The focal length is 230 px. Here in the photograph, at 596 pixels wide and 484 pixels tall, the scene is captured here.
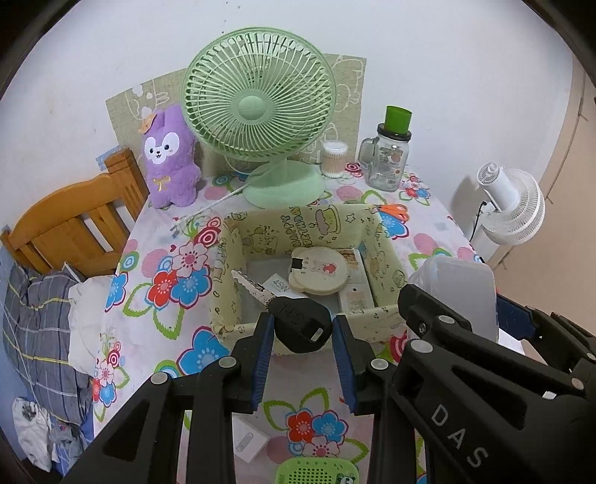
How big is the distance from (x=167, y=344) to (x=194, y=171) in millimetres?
347

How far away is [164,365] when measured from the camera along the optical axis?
24.8 cm

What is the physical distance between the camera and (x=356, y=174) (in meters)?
0.515

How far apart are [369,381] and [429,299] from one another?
0.161 feet

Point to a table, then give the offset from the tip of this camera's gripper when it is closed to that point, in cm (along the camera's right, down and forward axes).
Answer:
(317, 376), offset (2.0, 10.4, 11.8)

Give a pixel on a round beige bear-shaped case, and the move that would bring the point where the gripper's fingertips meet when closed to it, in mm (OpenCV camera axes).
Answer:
(319,273), offset (23, -18, 158)

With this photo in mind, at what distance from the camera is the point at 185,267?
0.349 metres

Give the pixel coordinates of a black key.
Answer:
[298, 322]

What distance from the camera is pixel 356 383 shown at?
6.8 cm

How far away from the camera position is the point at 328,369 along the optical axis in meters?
0.253

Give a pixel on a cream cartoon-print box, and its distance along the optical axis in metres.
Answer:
(231, 298), 0.239 metres

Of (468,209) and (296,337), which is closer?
(296,337)

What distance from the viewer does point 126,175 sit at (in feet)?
1.348

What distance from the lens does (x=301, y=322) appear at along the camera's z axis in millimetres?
120

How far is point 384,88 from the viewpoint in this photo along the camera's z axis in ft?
1.329

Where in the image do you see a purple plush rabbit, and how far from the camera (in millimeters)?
(170,159), 375 millimeters

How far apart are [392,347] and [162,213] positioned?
0.511 meters

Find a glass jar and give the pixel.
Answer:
[387, 159]

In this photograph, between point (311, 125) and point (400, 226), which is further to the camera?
point (400, 226)

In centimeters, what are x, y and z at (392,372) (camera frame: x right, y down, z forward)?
(3.2, 3.9, 6.9)

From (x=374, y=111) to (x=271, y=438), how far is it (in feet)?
2.163

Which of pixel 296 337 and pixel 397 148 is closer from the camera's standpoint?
pixel 296 337

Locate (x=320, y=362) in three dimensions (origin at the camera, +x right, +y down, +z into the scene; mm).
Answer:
(24, 125, 259)
